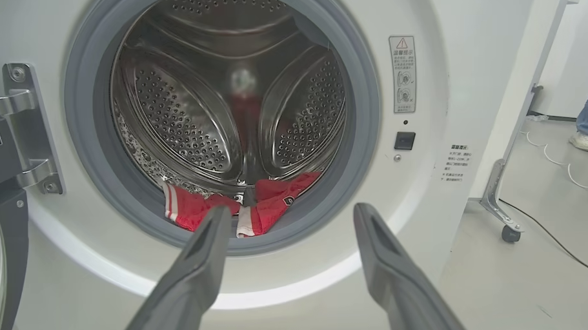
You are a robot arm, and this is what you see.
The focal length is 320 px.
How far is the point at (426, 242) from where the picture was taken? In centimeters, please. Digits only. 40.9
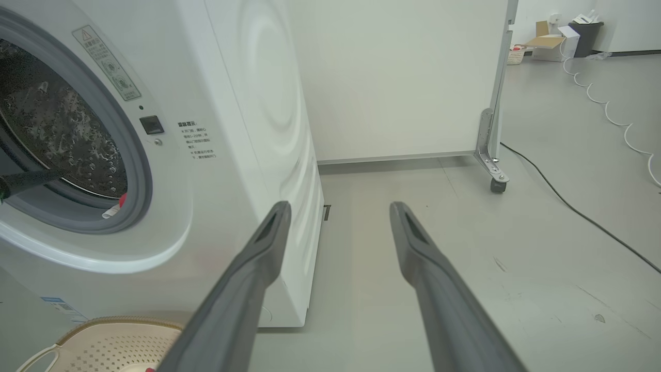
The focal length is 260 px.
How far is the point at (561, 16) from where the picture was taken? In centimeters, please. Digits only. 259.6
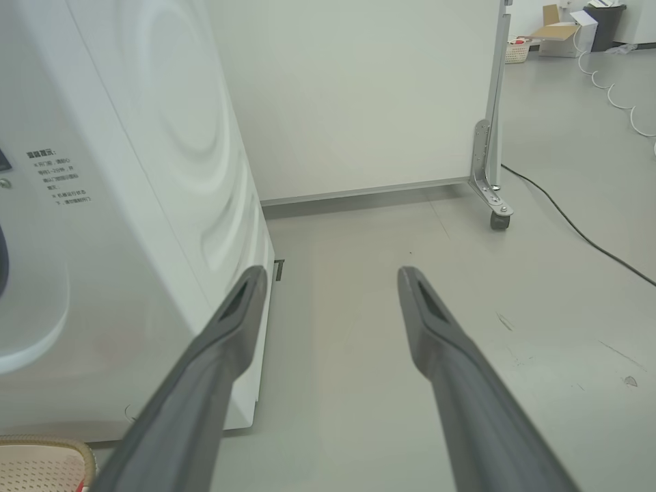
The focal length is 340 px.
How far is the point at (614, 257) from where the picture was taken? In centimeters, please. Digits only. 73.1
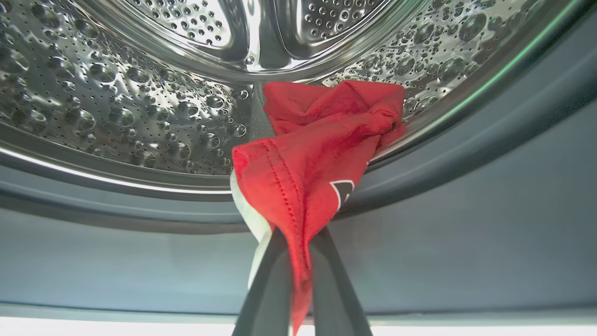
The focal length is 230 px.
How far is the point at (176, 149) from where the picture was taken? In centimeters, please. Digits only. 27.4
